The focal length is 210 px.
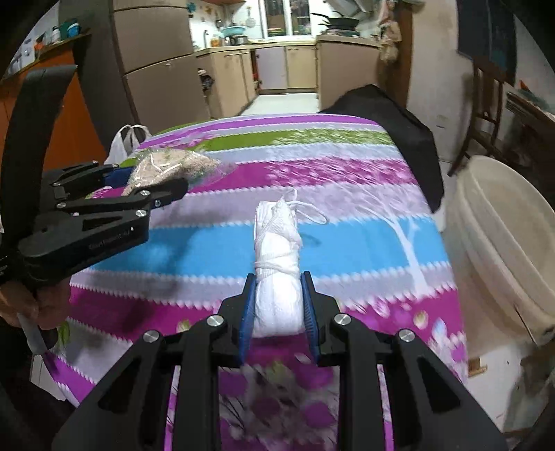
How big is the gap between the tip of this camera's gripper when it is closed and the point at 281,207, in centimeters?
5.0

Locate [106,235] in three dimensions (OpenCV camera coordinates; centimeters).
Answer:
(-8.0, 0.3, 7.4)

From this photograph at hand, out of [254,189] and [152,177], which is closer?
[152,177]

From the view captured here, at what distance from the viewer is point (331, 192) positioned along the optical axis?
9.13 inches

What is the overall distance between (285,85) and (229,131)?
291.0 cm

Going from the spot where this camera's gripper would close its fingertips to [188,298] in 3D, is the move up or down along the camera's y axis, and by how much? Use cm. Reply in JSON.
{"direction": "down", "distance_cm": 2.2}

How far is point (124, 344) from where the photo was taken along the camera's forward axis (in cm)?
12.8

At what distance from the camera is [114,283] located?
17.0 cm

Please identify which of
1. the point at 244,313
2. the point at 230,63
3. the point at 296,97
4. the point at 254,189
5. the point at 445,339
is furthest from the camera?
the point at 296,97

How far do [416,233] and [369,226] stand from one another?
0.170 feet

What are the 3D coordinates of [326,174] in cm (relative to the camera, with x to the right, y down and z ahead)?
(5.9, -6.7, 25.5)

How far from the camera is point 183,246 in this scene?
0.650 ft

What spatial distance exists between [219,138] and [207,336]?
37.4 cm

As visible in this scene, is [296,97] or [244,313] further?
[296,97]

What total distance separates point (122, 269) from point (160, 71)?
3.447ft

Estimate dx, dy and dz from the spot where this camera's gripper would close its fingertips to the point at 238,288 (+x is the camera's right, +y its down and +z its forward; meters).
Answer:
(-0.035, 0.012, 0.036)

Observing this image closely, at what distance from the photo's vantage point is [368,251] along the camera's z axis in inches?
6.93

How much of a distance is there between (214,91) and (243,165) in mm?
1619

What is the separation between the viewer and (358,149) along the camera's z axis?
0.982 feet

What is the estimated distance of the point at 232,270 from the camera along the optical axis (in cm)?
17.6

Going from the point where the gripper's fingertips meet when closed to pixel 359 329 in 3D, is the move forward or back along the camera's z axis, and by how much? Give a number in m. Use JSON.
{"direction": "back", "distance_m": 0.060}

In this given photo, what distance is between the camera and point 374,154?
0.287 meters

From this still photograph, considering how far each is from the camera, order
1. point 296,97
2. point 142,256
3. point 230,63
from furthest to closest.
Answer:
1. point 296,97
2. point 230,63
3. point 142,256

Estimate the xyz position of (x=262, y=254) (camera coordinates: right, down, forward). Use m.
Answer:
(-0.009, 0.014, 0.116)

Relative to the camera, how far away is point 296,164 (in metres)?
0.277

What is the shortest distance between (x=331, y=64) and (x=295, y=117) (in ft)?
4.081

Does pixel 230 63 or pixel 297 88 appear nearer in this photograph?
pixel 230 63
